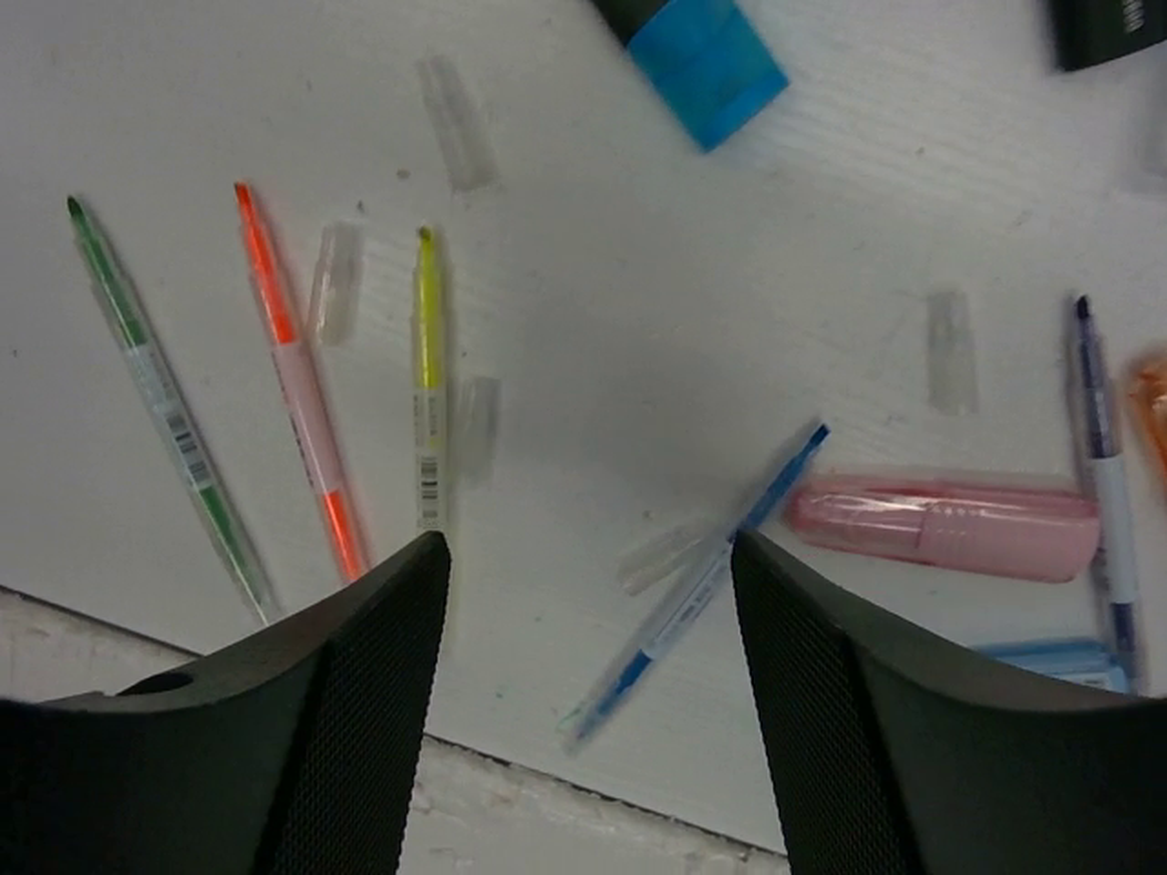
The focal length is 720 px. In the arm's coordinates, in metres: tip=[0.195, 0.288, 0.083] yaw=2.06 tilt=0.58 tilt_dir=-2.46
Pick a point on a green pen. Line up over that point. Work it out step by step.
Green pen: at (115, 292)
Spot straight below the gripper: (622, 435)
Error right in the picture ≈ -0.156 m
Error up in the picture ≈ 0.042 m
Picture right, in the arm's axes = (cos(yaw), sin(yaw)) = (cos(2.06), sin(2.06)) = (-0.470, 0.883)
Picture up, in the arm's axes = (-sin(yaw), cos(yaw)) = (-0.883, -0.470)
Move = error right × picture right + error up × picture up = -0.156 × (-0.470, 0.883) + 0.042 × (-0.883, -0.470) = (0.036, -0.157) m
Target = tip + move = (0.195, 0.288) + (0.036, -0.157) = (0.231, 0.131) m
Length of the move = √(0.036² + (-0.157)²) = 0.161 m
Lined up before moving (within 0.02 m)? 0.161 ≥ 0.02, so no
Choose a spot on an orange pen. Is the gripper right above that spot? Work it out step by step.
Orange pen: at (278, 308)
Spot straight below the gripper: (622, 435)
Error right in the picture ≈ -0.102 m
Error up in the picture ≈ 0.038 m
Picture right, in the arm's axes = (cos(yaw), sin(yaw)) = (cos(2.06), sin(2.06)) = (-0.470, 0.883)
Picture up, in the arm's axes = (-sin(yaw), cos(yaw)) = (-0.883, -0.470)
Move = error right × picture right + error up × picture up = -0.102 × (-0.470, 0.883) + 0.038 × (-0.883, -0.470) = (0.014, -0.108) m
Target = tip + move = (0.195, 0.288) + (0.014, -0.108) = (0.209, 0.180) m
Length of the move = √(0.014² + (-0.108)²) = 0.109 m
Lined up (within 0.02 m)? 0.109 ≥ 0.02, so no
